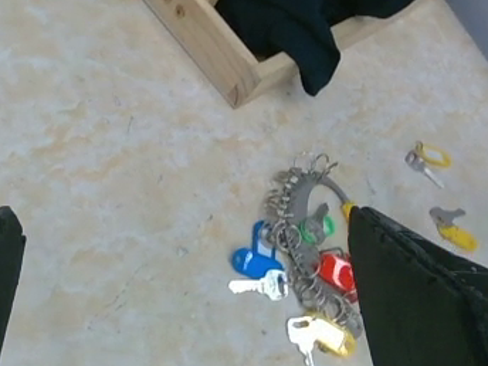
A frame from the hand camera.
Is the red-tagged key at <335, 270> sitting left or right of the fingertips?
Right.
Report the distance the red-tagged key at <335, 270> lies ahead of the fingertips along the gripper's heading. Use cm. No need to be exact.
About 14 cm.
